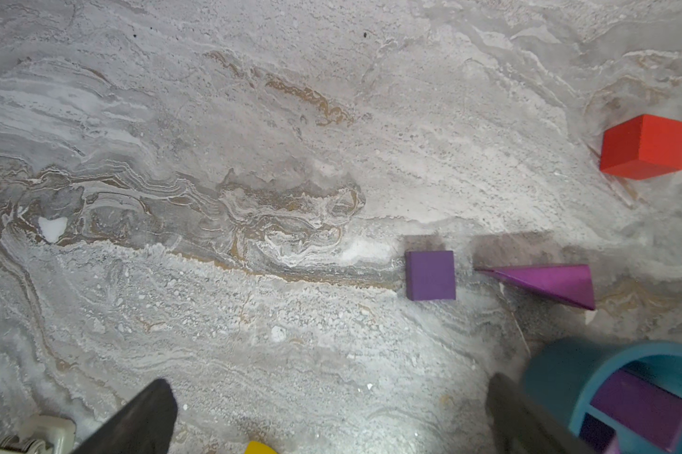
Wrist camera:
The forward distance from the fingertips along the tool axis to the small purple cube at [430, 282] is 10.0 centimetres.
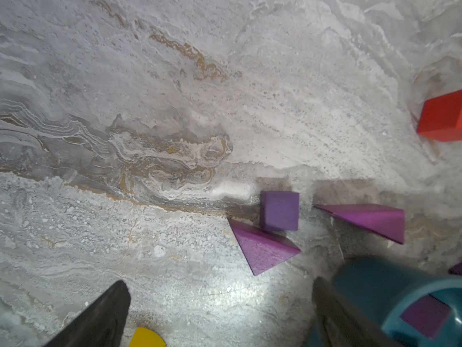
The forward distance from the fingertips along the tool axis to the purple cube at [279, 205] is 6.9 centimetres.
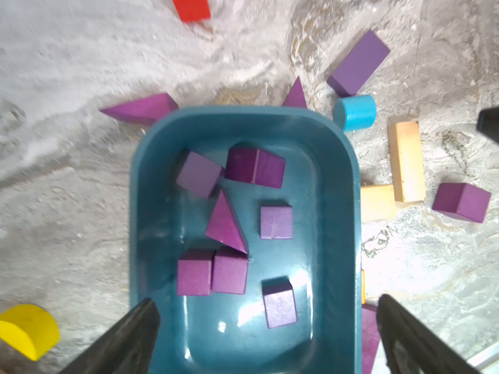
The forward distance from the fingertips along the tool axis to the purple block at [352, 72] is 17.2 centimetres.
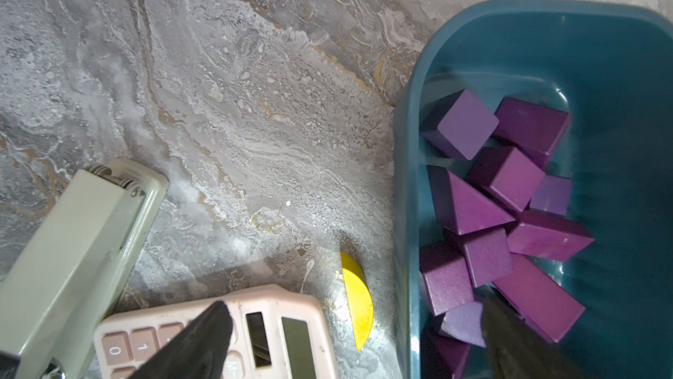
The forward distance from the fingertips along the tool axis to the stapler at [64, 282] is 2.1 centimetres.
